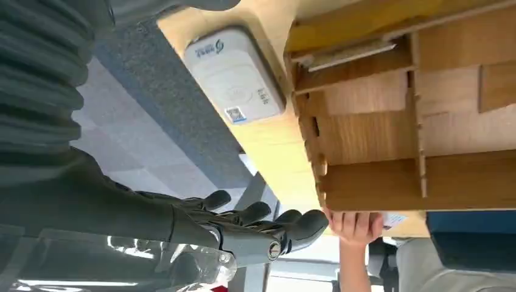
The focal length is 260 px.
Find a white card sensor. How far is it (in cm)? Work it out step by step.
Location: (235, 76)
Endpoints: (211, 31), (253, 120)
Size in pixels = sqrt((253 - 211)^2 + (120 - 31)^2) = 98 px
Physical size ≈ 12.2 cm
Distance from the camera = focal length * physical size / size in pixels = 260 * 12.2 / 98 = 32.4 cm
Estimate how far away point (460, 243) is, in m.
0.434
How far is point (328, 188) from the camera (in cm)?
30.2
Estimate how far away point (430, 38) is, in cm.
21.1
